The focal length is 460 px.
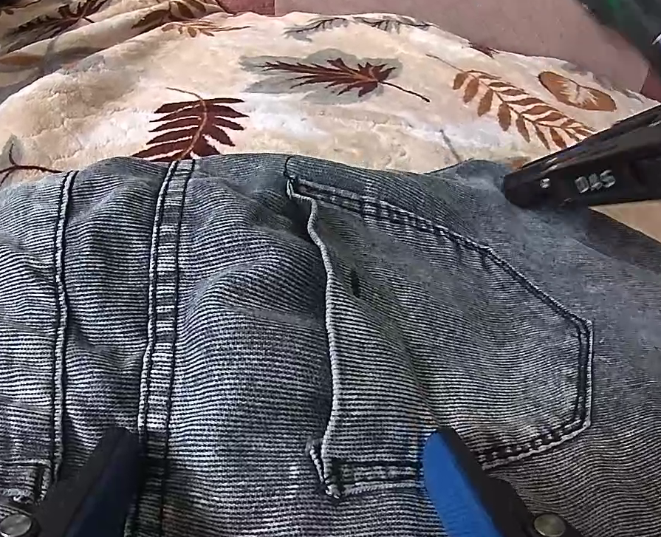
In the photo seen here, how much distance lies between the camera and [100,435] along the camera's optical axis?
0.098 metres

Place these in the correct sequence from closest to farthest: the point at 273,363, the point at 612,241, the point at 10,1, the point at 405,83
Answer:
the point at 273,363
the point at 612,241
the point at 405,83
the point at 10,1

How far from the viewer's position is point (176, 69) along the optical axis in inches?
13.52

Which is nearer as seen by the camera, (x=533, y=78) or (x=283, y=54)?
(x=283, y=54)

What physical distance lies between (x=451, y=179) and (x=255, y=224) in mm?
128

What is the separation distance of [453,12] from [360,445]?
2.061ft

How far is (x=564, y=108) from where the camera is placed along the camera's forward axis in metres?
0.398

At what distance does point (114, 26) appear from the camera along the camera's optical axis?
375 millimetres

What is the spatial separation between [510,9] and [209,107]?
0.511m

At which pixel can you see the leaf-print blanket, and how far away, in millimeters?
[318,103], 311 millimeters

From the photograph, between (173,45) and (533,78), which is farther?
(533,78)

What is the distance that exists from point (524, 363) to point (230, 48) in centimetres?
38.0

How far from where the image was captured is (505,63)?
1.603 feet

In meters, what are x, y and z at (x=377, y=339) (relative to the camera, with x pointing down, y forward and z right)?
(0.019, 0.124, 0.013)

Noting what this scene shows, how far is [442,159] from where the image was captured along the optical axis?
28.4cm

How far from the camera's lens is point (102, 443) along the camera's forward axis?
8.7 cm

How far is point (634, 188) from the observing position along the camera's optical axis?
0.131 m

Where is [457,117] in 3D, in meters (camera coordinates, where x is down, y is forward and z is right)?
(-0.122, 0.340, 0.103)
